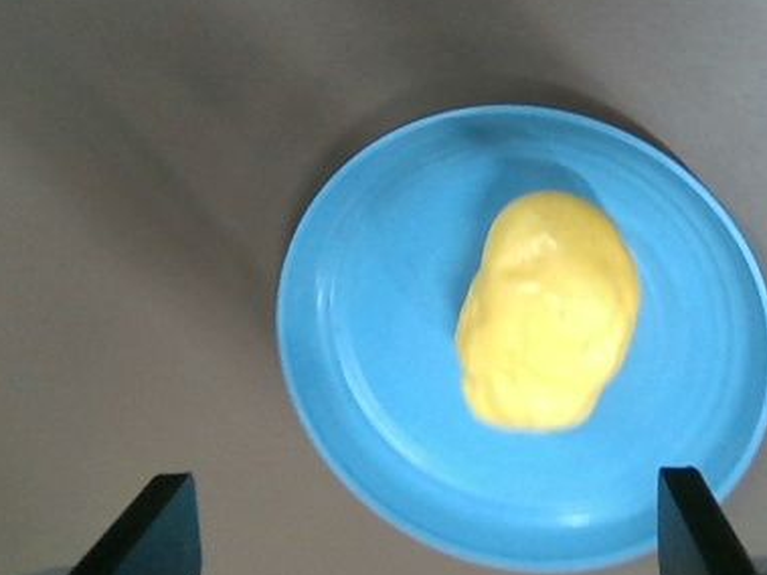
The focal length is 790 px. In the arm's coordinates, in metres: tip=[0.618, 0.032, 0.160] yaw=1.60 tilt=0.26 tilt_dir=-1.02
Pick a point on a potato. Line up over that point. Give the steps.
Potato: pixel (549, 308)
Going straight down, the gripper lands at: (518, 296)
Gap right in the picture ~ 0.011 m
Gap up in the picture ~ -0.004 m
Picture right, in the arm's axes = (cos(yaw), sin(yaw)) = (cos(1.60), sin(1.60)) = (-0.029, 1.000)
Picture up, in the arm's axes = (-sin(yaw), cos(yaw)) = (-1.000, -0.029)
Move = gap right * picture right + gap up * picture up = 0.011 * (-0.029, 1.000) + (-0.004) * (-1.000, -0.029) = (0.004, 0.011) m
New position = tip + move = (0.618, 0.032) + (0.004, 0.011) = (0.622, 0.043) m
Distance to move = sqrt(0.004**2 + 0.011**2) = 0.012 m
Lined up before moving (within 0.02 m)? 0.012 < 0.02, so yes
